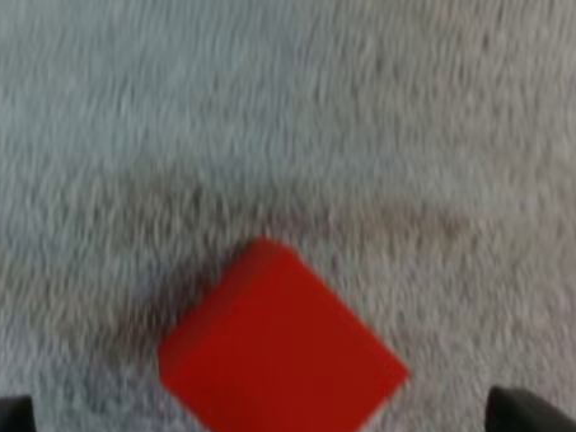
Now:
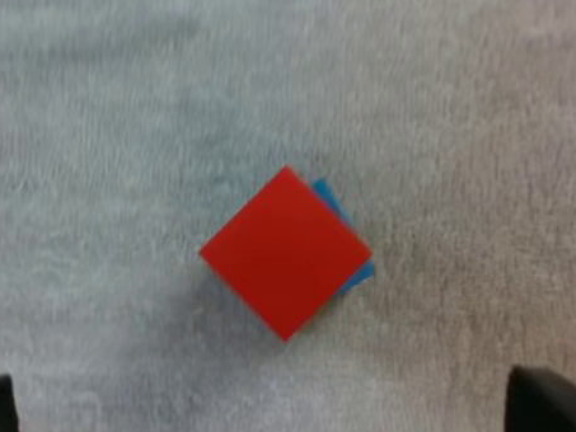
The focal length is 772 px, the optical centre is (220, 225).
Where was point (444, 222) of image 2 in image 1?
out of view
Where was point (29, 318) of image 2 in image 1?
out of view
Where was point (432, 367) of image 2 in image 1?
out of view
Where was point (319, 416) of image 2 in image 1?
out of view
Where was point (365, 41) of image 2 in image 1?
out of view
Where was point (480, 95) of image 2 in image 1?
out of view
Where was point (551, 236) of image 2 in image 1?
out of view
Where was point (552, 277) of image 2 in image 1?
out of view
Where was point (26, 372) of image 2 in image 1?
out of view
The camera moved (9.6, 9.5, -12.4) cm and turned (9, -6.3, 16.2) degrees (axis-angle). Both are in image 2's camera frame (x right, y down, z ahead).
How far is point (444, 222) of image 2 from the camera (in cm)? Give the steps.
Same point in image 1: out of view, so can't triangulate
Depth ~ 31.1 cm
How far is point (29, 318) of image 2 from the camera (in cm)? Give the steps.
Same point in image 1: out of view, so can't triangulate
Depth ~ 30.7 cm
